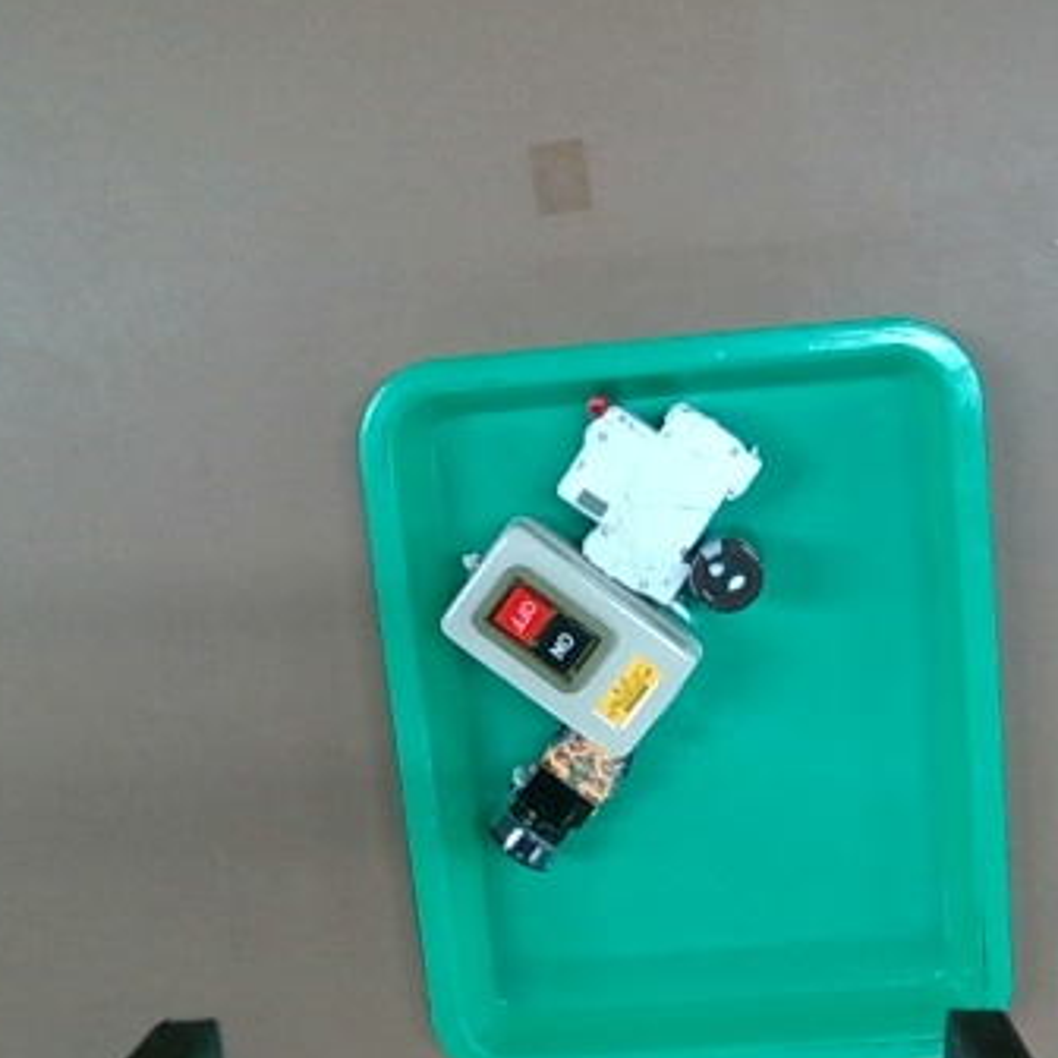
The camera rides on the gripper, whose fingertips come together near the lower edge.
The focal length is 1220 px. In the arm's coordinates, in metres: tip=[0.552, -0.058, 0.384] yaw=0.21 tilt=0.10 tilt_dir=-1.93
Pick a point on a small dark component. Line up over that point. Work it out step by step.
Small dark component: at (725, 577)
Spot straight below the gripper: (686, 588)
Offset right in the picture: about 0.016 m
Offset up in the picture: about 0.004 m
Picture right, in the arm's axes = (cos(yaw), sin(yaw)) = (cos(0.21), sin(0.21)) = (0.978, 0.208)
Picture up, in the arm's axes = (-sin(yaw), cos(yaw)) = (-0.208, 0.978)
Move = offset right * picture right + offset up * picture up = 0.016 * (0.978, 0.208) + 0.004 * (-0.208, 0.978) = (0.015, 0.007) m
Target = tip + move = (0.552, -0.058) + (0.015, 0.007) = (0.567, -0.051) m
Length of the move = sqrt(0.015^2 + 0.007^2) = 0.017 m
Lined up already (within 0.02 m)? 0.017 < 0.02, so yes
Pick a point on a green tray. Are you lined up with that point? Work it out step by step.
Green tray: at (779, 902)
Spot straight below the gripper: (686, 588)
Offset right in the picture: about 0.039 m
Offset up in the picture: about -0.159 m
Picture right, in the arm's axes = (cos(yaw), sin(yaw)) = (cos(0.21), sin(0.21)) = (0.978, 0.208)
Picture up, in the arm's axes = (-sin(yaw), cos(yaw)) = (-0.208, 0.978)
Move = offset right * picture right + offset up * picture up = 0.039 * (0.978, 0.208) + (-0.159) * (-0.208, 0.978) = (0.071, -0.147) m
Target = tip + move = (0.552, -0.058) + (0.071, -0.147) = (0.623, -0.205) m
Length of the move = sqrt(0.071^2 + (-0.147)^2) = 0.163 m
Lined up (within 0.02 m)? 0.163 >= 0.02, so no
